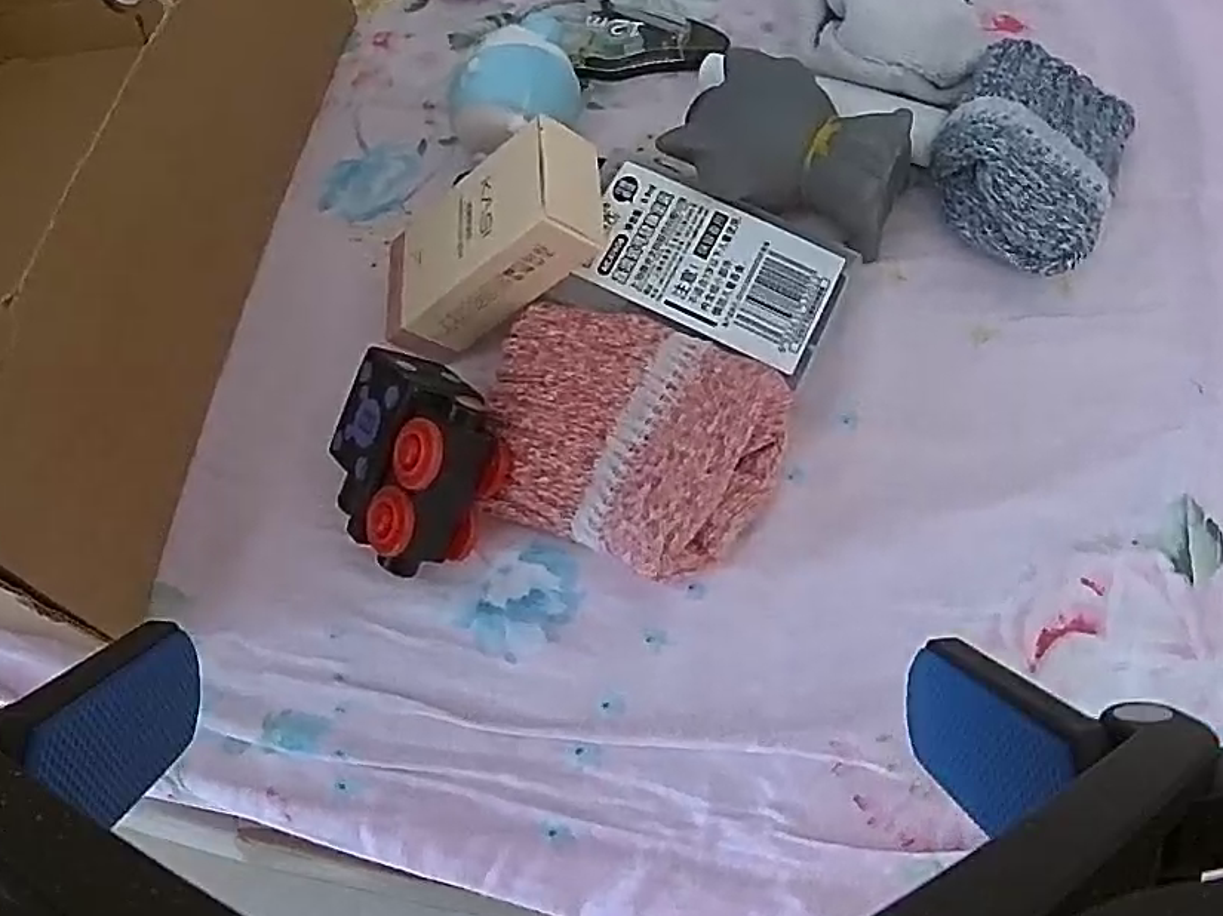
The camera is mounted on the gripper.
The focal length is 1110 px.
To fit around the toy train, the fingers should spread 5.0 centimeters.
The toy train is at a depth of 29.3 centimeters.
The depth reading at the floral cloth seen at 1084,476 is 29.2 centimeters.
